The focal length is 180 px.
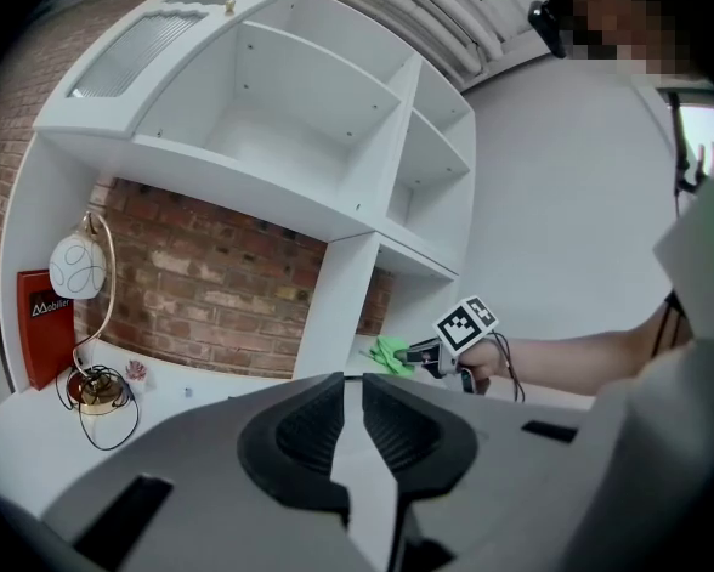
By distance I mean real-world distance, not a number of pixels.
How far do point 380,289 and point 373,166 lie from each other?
0.453 m

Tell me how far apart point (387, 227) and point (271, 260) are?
14.20 inches

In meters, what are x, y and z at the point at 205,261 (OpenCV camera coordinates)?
(-0.414, -0.066, 0.415)

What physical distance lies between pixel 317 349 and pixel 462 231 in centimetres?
47.9

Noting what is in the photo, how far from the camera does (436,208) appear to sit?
1.776ft

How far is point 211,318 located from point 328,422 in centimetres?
53.3

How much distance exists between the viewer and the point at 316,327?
431mm

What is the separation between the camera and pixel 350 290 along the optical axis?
333 mm

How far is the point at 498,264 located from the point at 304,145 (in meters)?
0.825

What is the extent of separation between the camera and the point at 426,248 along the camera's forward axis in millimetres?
372

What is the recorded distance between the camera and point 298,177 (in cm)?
45.3

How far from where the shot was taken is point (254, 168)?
0.199 metres

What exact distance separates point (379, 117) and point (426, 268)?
0.402m

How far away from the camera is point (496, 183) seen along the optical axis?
68.5 cm

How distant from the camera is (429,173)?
0.524 metres

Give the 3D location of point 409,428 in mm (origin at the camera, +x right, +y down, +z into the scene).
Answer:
(23, 61, 66)

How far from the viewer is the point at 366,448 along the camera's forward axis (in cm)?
38.7

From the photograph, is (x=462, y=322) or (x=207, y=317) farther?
(x=207, y=317)

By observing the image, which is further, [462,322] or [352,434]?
[352,434]

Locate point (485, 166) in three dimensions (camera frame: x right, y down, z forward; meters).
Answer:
(0.666, -0.613, 0.738)

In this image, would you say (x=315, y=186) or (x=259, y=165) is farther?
(x=315, y=186)

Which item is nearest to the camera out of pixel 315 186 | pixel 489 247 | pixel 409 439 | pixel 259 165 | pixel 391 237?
pixel 409 439

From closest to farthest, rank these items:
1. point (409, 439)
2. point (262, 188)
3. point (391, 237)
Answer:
1. point (409, 439)
2. point (262, 188)
3. point (391, 237)
